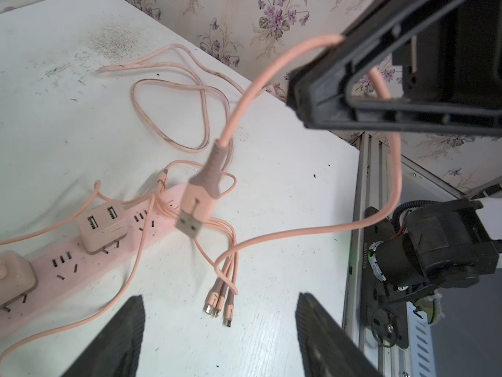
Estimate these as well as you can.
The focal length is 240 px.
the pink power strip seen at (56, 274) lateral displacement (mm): left: 159
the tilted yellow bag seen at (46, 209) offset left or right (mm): Can't see any tilted yellow bag.
